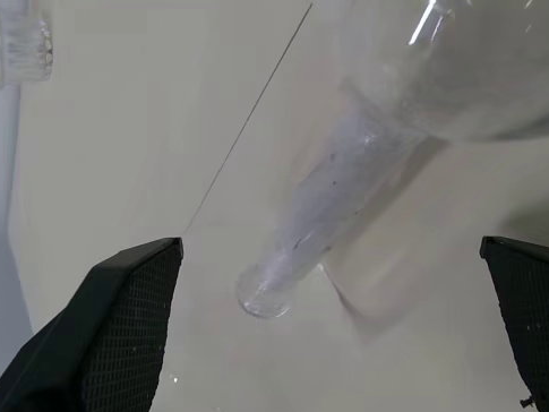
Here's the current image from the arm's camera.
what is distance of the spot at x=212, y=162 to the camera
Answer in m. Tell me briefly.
Maybe 0.244 m.
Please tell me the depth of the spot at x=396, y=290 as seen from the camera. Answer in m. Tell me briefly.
Depth: 0.147 m.
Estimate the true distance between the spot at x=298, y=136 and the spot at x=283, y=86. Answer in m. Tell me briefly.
Straight line: 0.024 m.
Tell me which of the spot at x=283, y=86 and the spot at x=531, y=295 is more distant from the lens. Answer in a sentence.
I'd go with the spot at x=283, y=86.
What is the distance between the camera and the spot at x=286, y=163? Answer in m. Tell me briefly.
Maybe 0.187 m.
